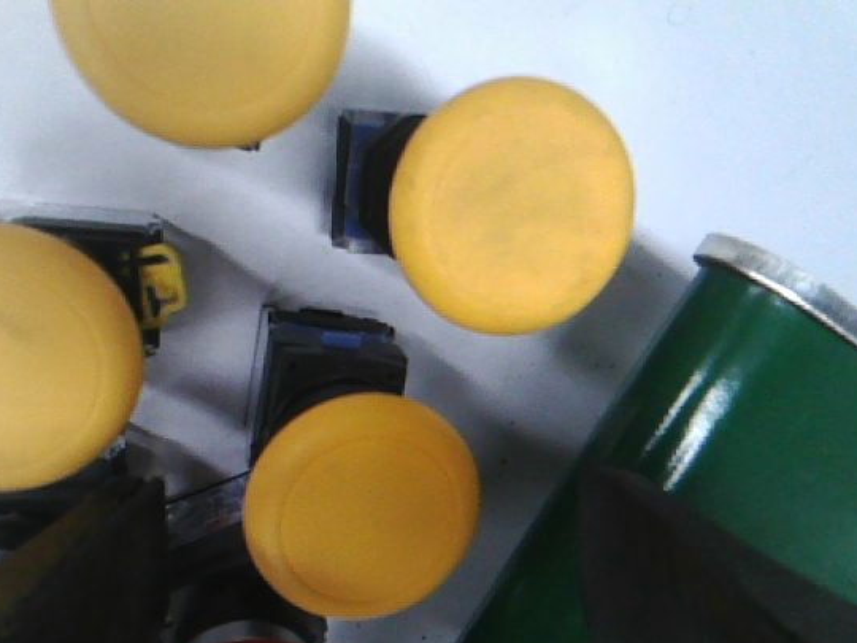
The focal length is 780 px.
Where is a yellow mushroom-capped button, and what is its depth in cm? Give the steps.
Position in the image: (362, 500)
Endpoints: (245, 505), (478, 505)
Size in pixels = 478 − 245 = 233 px
Real size ≈ 3.8 cm
Depth = focal length × real size ÷ size in pixels = 780 × 3.8 ÷ 233 = 12.7 cm
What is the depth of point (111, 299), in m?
0.111
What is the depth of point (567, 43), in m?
0.186
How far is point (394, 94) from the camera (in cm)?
18.1
